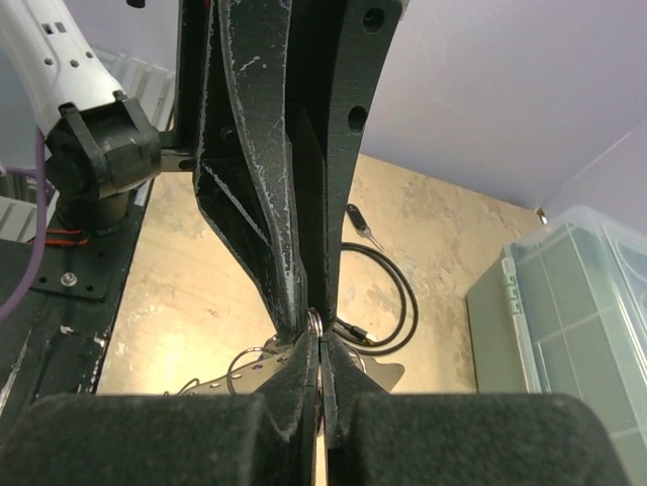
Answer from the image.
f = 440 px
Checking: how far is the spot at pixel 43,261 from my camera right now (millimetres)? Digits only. 417
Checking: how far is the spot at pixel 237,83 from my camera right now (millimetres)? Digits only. 135
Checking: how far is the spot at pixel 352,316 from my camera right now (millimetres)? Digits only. 543
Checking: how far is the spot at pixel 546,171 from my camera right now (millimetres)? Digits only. 836
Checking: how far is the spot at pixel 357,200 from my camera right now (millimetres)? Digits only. 675
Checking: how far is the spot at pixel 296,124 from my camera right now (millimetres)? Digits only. 163
